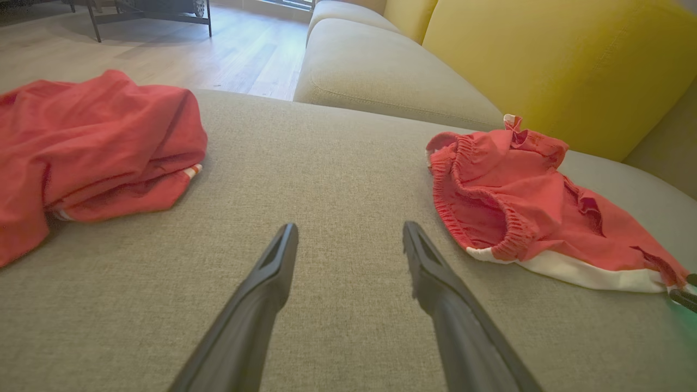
the spot at pixel (146, 363) further than 0.1 meters from cam
(Y/N)
Y
Between the spot at pixel (372, 28) and the back cushion at (544, 60), which is further from where the shot was taken?
the spot at pixel (372, 28)
Give the depth of the spot at pixel (90, 373) relative to the camera.
0.122 meters
Compute the depth of the spot at pixel (615, 63) in camera coordinates.
0.525 meters
Give me the range from the camera to the spot at pixel (139, 146).
0.176 meters
From where this photo was taken, how far away is the spot at pixel (103, 236)?
0.171 meters
